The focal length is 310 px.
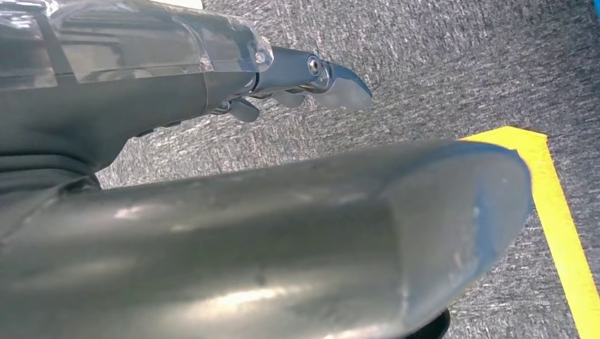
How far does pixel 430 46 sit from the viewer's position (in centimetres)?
48.2

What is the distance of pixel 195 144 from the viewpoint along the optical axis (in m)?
0.661

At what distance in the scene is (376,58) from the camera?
51.3 centimetres

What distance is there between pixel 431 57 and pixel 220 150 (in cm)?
43.0

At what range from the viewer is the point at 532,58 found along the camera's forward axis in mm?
435

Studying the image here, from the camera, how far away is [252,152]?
609 millimetres

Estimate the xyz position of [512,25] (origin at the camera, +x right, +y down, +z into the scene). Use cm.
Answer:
(31.0, -21.6, 44.1)

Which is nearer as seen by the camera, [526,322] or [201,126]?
[526,322]

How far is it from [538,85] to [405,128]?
191mm

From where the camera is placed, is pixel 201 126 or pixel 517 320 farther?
pixel 201 126

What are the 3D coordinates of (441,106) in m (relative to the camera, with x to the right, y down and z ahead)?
(0.223, -0.106, 0.483)

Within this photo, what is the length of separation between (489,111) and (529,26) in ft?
0.419

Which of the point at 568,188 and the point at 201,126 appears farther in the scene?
the point at 201,126

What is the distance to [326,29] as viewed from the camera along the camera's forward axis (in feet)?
1.774

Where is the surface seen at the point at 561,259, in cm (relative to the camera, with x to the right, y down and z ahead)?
(38.0, 12.7, 43.9)

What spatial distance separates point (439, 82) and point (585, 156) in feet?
0.732

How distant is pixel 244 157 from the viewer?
24.29 inches

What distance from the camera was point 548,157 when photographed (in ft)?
1.432

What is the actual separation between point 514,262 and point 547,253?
4.5cm

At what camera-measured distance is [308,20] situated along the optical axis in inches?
21.71

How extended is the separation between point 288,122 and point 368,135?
15.3cm
